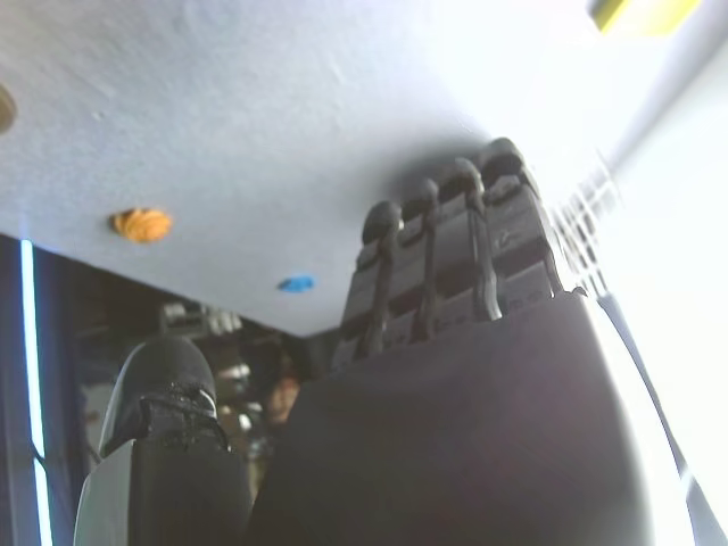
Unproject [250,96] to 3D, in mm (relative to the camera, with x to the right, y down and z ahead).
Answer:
(-88, -123, 236)

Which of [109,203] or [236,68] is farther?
[109,203]

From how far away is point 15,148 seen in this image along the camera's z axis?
216 mm

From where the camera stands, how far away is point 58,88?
19.2cm

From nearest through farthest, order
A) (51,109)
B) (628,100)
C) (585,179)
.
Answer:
(51,109)
(628,100)
(585,179)

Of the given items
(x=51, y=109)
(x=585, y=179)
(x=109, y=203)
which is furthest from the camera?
(x=585, y=179)

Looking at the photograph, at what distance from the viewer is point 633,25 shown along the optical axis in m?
0.258

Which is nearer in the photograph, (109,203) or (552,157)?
(109,203)

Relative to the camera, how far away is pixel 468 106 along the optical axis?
1.023 feet

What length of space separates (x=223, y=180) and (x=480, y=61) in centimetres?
21.8

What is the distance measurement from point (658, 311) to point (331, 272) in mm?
503

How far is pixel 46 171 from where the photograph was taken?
0.239 m

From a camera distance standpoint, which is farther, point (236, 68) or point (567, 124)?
point (567, 124)

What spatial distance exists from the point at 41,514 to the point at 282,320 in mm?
436

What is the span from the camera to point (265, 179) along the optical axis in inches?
12.63

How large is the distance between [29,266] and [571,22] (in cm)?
70.7

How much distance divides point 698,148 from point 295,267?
51.0cm

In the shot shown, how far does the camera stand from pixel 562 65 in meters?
0.302

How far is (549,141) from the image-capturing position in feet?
1.335

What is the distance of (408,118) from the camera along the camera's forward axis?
30.4 cm

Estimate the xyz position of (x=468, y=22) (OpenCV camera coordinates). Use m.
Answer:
(0.050, -0.171, 0.237)

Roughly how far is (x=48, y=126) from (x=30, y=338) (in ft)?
1.392

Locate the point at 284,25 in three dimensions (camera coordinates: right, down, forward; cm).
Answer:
(-5.7, -14.3, 20.1)
